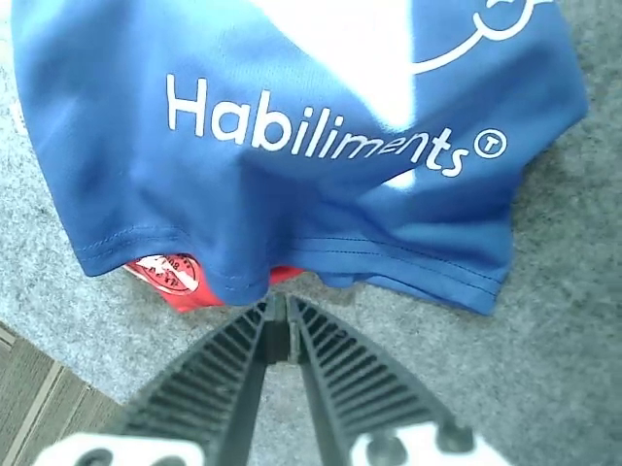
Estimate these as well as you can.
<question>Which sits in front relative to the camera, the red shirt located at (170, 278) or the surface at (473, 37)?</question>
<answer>The surface at (473, 37)</answer>
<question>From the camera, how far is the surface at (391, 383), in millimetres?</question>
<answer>About 94 mm</answer>
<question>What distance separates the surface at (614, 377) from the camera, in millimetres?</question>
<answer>About 217 mm</answer>
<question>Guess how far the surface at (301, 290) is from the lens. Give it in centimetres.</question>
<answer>About 24.2 cm</answer>
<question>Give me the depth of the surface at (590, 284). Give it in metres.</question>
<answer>About 0.216 m</answer>
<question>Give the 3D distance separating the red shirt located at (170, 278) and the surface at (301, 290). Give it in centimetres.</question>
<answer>About 7.0 cm</answer>
